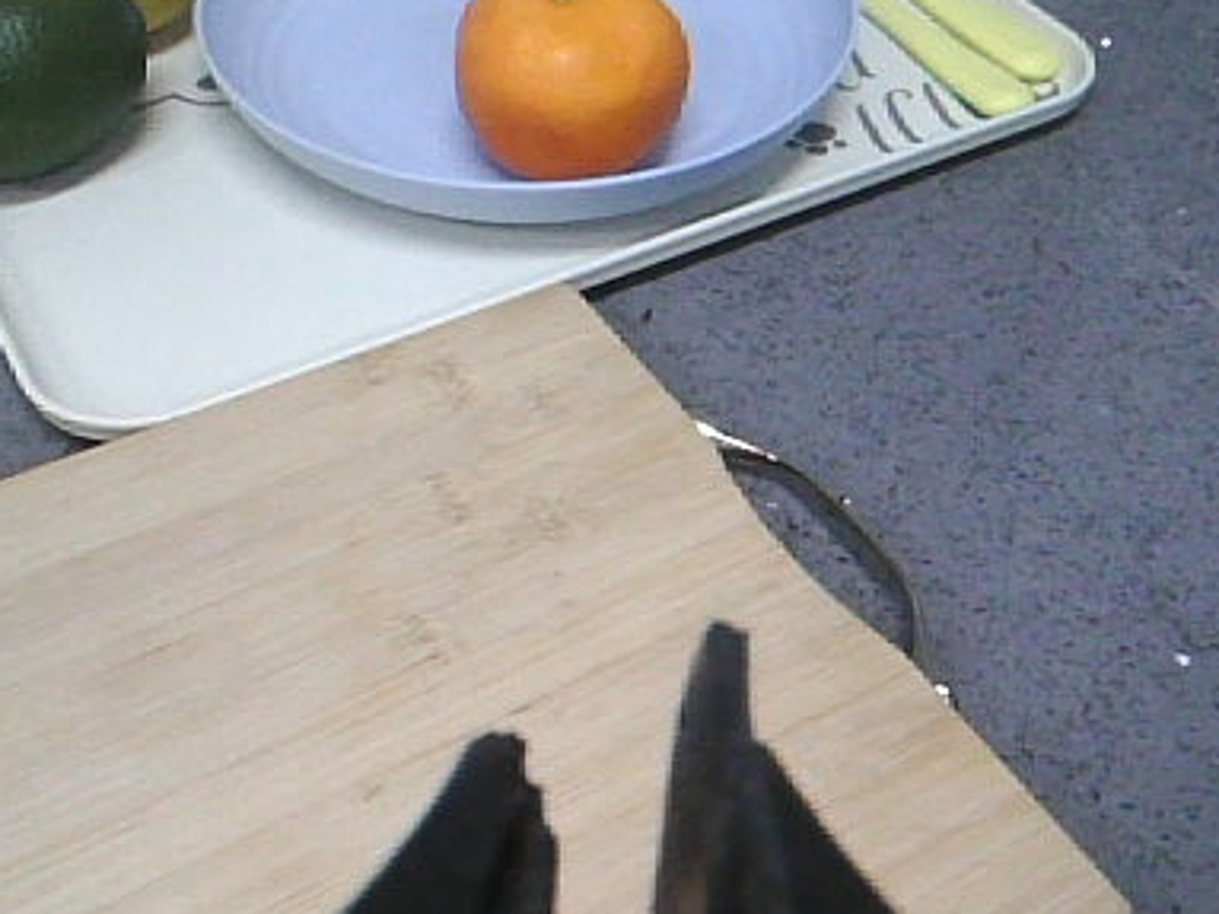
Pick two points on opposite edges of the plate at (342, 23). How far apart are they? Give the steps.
Real span ≈ 21.9 cm
Opposite edges: (202, 35), (854, 35)
Apparent span = 854 - 202 = 652 px
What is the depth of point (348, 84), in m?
0.56
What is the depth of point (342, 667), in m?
0.36
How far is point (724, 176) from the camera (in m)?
0.49
